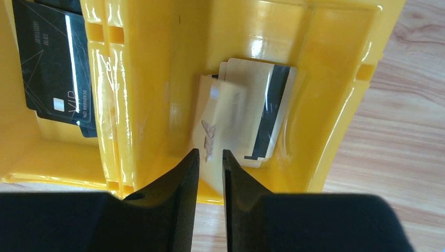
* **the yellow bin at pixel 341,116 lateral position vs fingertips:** 2.6 in right
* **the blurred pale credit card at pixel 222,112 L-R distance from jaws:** 0.3 in right
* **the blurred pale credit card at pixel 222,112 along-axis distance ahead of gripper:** 1.4 in
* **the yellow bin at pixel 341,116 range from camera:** 4.4 in
